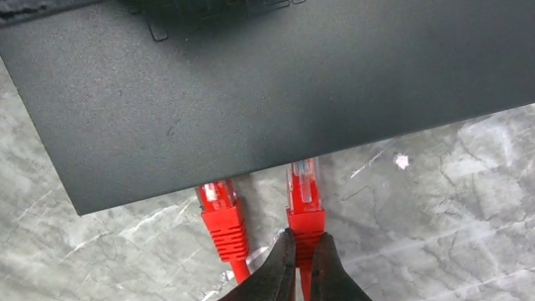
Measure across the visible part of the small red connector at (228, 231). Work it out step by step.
Actual size ≈ 1.2 cm
Edge pixels: (212, 235), (244, 229)
Apparent size = √((244 − 212)² + (235 − 229)²) = 33 px
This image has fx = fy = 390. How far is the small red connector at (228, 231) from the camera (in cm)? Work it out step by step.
Distance = focal length × actual size ÷ apparent size = 390 × 1.2 ÷ 33 = 14.2 cm
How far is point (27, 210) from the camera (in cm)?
15.2
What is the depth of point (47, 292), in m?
0.16
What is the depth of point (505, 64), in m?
0.12
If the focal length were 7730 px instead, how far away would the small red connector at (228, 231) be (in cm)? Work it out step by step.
Distance = focal length × actual size ÷ apparent size = 7730 × 1.2 ÷ 33 = 281.1 cm
